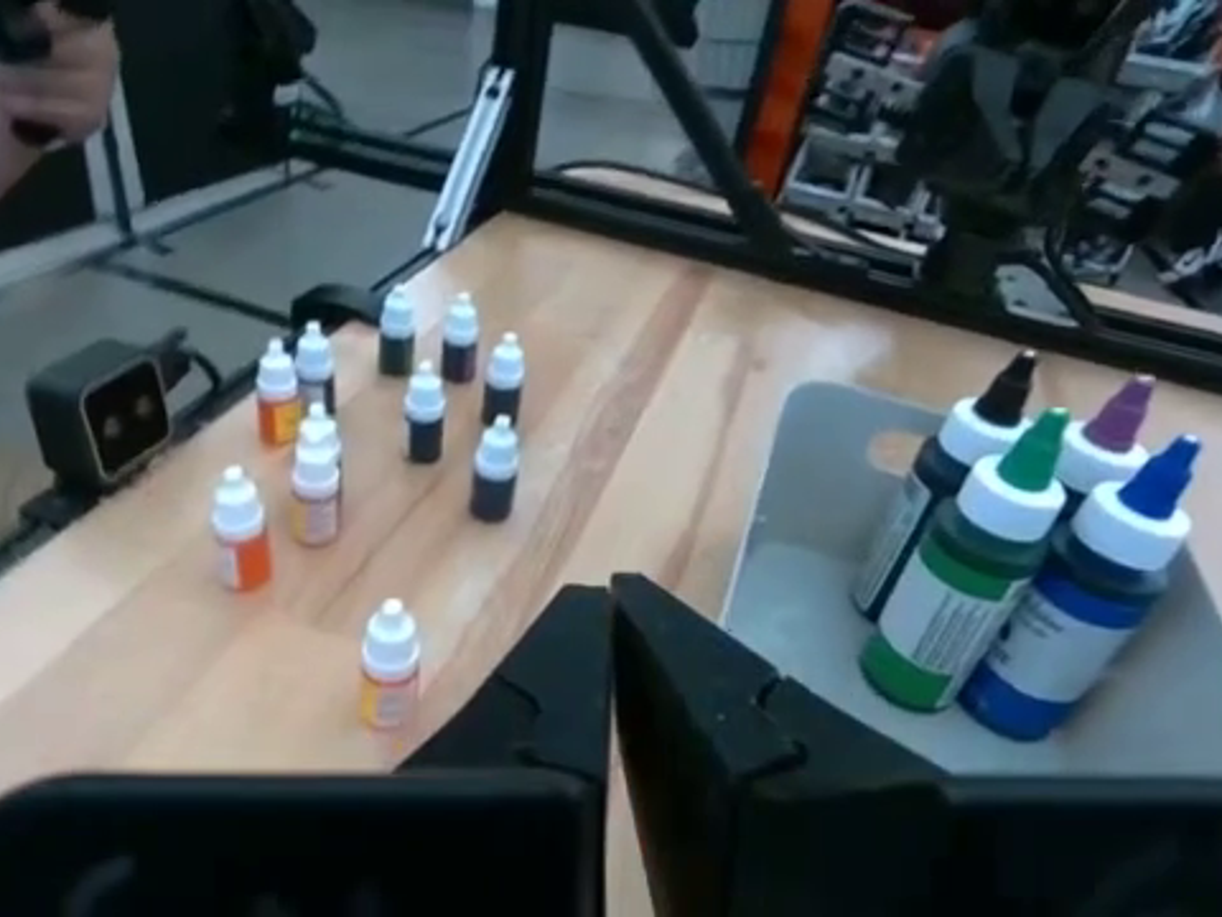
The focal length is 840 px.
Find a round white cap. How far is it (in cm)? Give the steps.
Location: (1009, 510)
Opposite edges: (965, 483), (1054, 521)
Size in the image = sqrt((1054 - 965)**2 + (521 - 483)**2) = 97 px
Physical size ~ 2.8 cm
Distance = focal length * physical size / size in the image = 840 * 2.8 / 97 = 24.2 cm
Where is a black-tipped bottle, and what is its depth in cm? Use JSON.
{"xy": [978, 431], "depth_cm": 27.8}
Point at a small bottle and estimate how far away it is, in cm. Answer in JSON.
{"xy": [390, 650], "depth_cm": 25.1}
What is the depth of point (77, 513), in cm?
32.9
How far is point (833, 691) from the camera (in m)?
0.304
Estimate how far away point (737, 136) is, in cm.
217.7
